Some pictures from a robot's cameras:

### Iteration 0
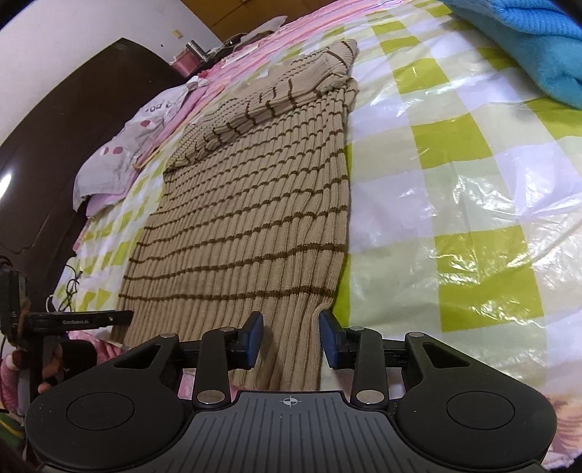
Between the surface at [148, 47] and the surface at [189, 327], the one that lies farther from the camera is the surface at [148, 47].
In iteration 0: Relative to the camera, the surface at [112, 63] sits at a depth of one thousand eleven millimetres.

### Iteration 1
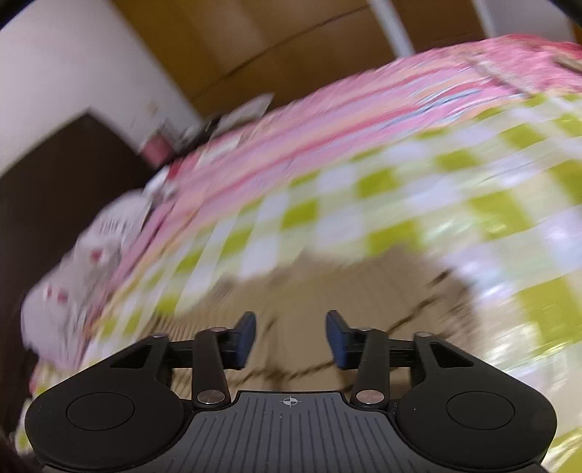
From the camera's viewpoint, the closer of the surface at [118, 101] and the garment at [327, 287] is the garment at [327, 287].
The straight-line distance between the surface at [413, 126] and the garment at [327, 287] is three hundred forty-nine millimetres.

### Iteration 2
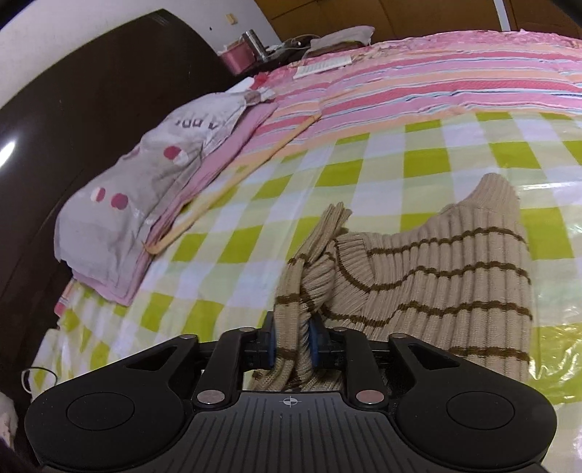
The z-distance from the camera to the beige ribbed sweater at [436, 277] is one hundred forty-two millimetres.

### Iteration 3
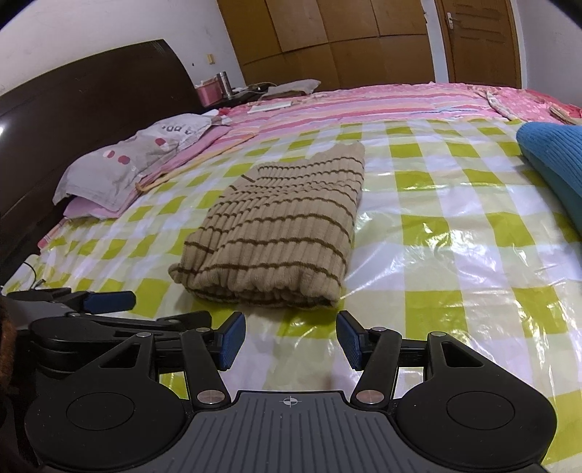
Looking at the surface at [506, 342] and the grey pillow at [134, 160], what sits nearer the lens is the surface at [506, 342].
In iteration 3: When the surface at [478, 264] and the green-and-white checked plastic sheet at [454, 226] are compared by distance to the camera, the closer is the surface at [478, 264].
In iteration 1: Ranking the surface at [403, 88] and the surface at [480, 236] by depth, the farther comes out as the surface at [403, 88].
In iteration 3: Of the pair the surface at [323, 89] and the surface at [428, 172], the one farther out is the surface at [323, 89].
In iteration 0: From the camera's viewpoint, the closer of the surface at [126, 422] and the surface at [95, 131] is the surface at [126, 422].
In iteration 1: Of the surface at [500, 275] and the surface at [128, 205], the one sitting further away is the surface at [128, 205].
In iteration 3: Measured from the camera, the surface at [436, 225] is two hundred eighty-two millimetres away.
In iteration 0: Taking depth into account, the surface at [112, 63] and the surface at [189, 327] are one thousand six hundred fifty-eight millimetres apart.
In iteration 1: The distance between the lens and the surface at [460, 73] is four hundred fifty-six millimetres.
